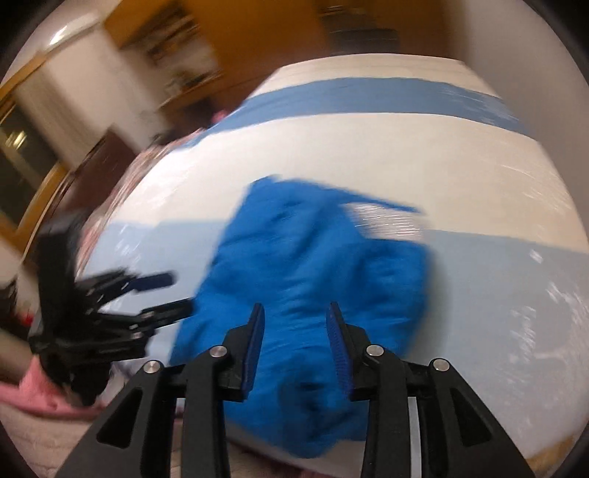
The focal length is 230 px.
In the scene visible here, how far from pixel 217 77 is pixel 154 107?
961 mm

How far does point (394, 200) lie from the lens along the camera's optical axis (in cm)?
29.2

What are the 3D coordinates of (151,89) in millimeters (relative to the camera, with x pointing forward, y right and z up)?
(1833, -1755, 1994)

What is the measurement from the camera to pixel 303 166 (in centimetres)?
38.7

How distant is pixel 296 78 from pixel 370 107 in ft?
1.560

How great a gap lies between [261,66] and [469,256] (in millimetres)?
2276

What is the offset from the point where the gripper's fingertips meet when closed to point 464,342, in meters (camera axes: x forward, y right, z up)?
(0.043, 0.179, -0.061)

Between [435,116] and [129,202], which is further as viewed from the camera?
[129,202]

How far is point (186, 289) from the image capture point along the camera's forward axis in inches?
13.09

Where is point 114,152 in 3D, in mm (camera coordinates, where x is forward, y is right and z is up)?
(1612, -1844, 1009)

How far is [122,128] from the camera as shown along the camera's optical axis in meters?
1.682

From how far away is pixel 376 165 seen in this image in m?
0.336

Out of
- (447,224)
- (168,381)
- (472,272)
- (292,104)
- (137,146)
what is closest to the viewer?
(168,381)

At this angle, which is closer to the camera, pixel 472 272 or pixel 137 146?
pixel 472 272

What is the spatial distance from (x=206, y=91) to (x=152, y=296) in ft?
7.982

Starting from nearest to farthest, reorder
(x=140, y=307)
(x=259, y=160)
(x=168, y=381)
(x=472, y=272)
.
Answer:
(x=168, y=381) < (x=472, y=272) < (x=140, y=307) < (x=259, y=160)

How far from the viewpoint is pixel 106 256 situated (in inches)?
19.77

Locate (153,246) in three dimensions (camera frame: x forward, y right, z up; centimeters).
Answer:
(43.1, -30.9, 0.8)

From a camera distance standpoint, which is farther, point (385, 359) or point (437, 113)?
point (437, 113)

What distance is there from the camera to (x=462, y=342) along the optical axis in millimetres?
174

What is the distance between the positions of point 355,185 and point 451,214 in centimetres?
15.1

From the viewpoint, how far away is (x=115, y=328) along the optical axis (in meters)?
0.147

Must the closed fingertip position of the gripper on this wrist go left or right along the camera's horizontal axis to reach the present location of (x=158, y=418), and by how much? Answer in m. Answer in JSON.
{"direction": "left", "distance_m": 0.045}

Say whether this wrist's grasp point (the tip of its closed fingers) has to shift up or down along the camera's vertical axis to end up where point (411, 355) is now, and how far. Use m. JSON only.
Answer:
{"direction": "down", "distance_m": 0.072}

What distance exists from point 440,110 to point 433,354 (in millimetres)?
520

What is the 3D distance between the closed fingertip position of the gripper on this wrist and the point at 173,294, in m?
0.294

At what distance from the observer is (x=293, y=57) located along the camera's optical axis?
1478 millimetres
